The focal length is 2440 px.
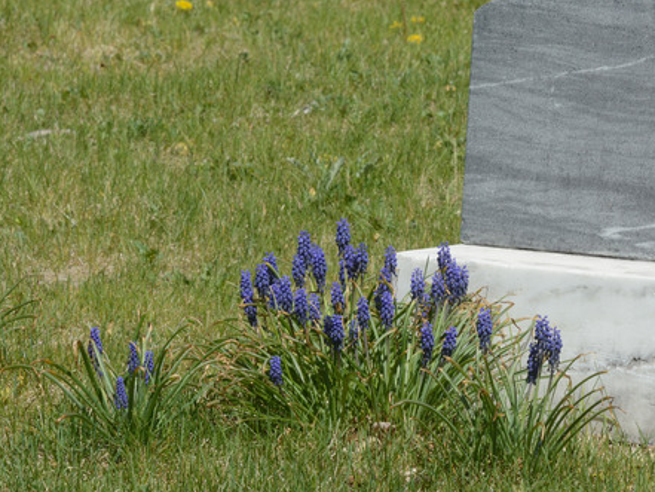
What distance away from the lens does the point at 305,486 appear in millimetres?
7563

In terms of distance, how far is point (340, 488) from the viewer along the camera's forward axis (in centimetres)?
766

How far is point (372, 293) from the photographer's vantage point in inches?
375

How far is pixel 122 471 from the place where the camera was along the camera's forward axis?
784 cm

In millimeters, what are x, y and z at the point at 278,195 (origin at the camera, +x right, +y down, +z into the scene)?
(-287, -296, 14263)

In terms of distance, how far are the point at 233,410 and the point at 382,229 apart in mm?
4700

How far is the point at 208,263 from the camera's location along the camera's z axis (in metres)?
12.6

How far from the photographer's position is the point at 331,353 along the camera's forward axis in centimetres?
863

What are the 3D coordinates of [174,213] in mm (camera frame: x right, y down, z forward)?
(-865, -185, 13790)

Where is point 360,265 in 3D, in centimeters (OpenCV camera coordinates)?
(12, 7, 903)

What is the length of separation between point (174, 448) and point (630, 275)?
6.31 feet

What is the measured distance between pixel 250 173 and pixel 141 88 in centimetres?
265

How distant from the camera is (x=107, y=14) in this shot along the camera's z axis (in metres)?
19.4

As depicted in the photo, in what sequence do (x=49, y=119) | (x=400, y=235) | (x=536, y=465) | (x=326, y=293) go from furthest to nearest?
(x=49, y=119) > (x=400, y=235) > (x=326, y=293) > (x=536, y=465)

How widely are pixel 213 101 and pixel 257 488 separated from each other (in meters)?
9.63

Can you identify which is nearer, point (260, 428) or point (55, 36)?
point (260, 428)

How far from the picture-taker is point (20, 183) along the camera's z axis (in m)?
14.4

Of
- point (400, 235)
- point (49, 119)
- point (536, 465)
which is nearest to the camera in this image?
point (536, 465)

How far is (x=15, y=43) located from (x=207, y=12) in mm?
1711

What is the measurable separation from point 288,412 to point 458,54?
32.3ft

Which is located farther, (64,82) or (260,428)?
(64,82)

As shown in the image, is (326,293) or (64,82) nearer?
(326,293)

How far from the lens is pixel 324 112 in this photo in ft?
55.1
